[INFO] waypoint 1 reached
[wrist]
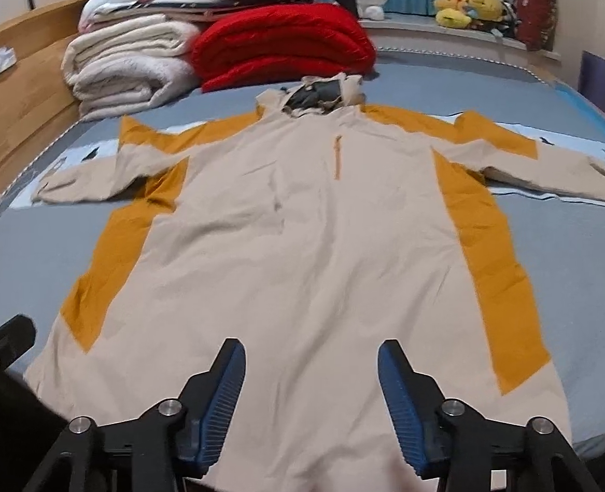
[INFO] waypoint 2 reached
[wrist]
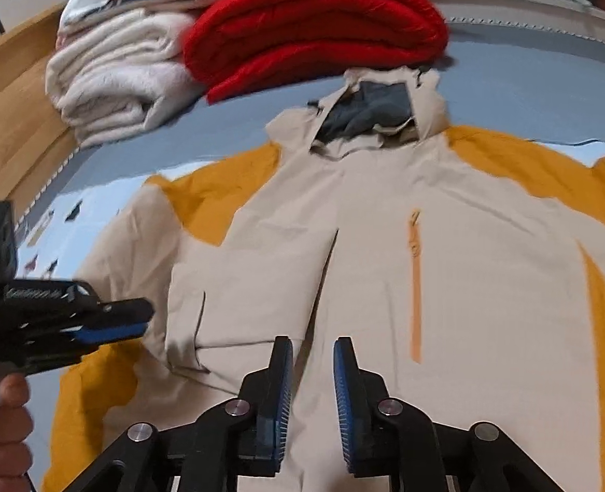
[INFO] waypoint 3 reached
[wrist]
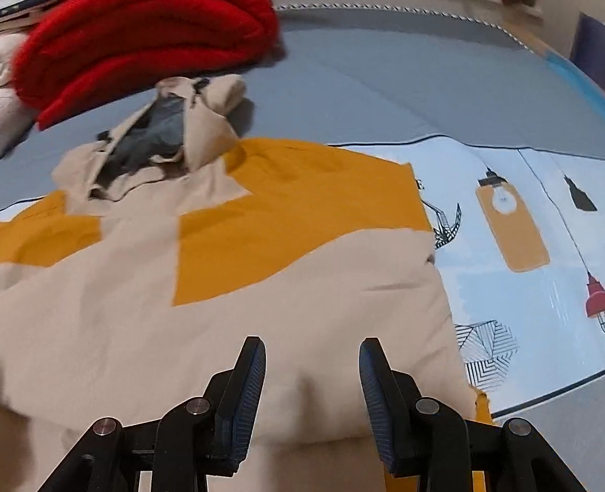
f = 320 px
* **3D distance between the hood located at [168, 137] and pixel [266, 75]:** 26.7 centimetres
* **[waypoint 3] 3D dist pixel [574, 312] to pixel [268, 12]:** 62.0 centimetres
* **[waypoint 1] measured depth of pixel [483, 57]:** 108.6 centimetres
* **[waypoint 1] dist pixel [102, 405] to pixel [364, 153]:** 53.0 centimetres
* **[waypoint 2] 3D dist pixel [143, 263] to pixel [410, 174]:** 30.5 centimetres
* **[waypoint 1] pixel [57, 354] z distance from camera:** 28.4 centimetres
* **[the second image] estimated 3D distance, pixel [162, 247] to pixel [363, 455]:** 33.0 centimetres
